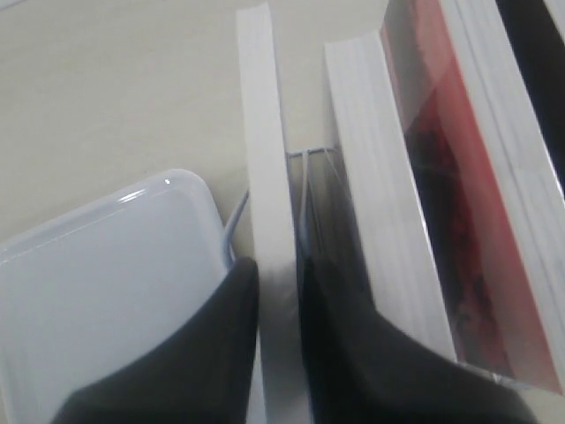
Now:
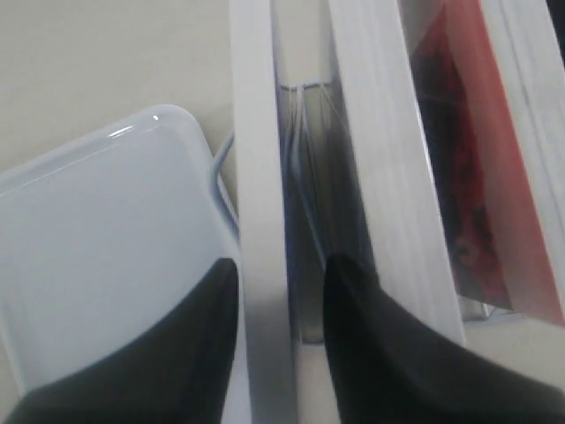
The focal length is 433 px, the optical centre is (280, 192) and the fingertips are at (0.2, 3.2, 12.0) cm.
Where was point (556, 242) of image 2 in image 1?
[549, 310]
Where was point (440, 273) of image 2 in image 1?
[439, 328]
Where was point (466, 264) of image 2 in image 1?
[469, 330]
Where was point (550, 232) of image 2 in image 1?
[542, 301]
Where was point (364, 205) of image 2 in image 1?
[366, 264]
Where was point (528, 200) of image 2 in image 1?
[520, 269]
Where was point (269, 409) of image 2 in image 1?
out of view
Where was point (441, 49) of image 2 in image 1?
[434, 127]
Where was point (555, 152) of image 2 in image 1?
[543, 225]
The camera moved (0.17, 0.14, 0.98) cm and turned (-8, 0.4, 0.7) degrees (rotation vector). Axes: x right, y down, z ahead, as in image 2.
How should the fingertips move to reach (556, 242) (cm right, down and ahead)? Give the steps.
Match in image 1: (549, 310)
Lens distortion: small
Without the rotation = (549, 310) rotated by (8, -0.4, -0.7) degrees = (539, 244)
Disparity in x = 539 - 556 = -17 px
Pixels from centre = 539 - 280 = 259 px
Depth = (focal length * move right - pixels from centre * move ahead) / disparity = (433 * 0.17 - 259 * 0.98) / (-17) = (73.61 - 253.82) / (-17) = -180.21 / (-17) = 10.6 cm
Right of the camera = (x - centre x) * depth / focal length = (556 - 280) * 10.6 / 433 = 6.8 cm
Down from the camera = (y - centre y) * depth / focal length = (242 - 192) * 10.6 / 433 = 1.2 cm
From the fingertips = (right, down, depth) - fingertips = (6.8, 1.2, 10.6) - (0.2, 3.2, 12.0) = (6.6, -2.0, -1.4) cm
Between the fingers? no
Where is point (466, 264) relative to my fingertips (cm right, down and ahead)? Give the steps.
Match in image 1: (469, 330)
Lens distortion: small
Without the rotation = (469, 330) rotated by (8, -0.4, -0.7) degrees = (460, 263)
Disparity in x = 460 - 466 = -6 px, too small to triangulate
Depth by eye: about 15.0 cm
Right of the camera = (x - centre x) * depth / focal length = (466 - 280) * 15.0 / 433 = 6.4 cm
Down from the camera = (y - centre y) * depth / focal length = (264 - 192) * 15.0 / 433 = 2.5 cm
From the fingertips = (right, down, depth) - fingertips = (6.4, 2.5, 15.0) - (0.2, 3.2, 12.0) = (6.2, -0.7, 3.0) cm
Between the fingers? no
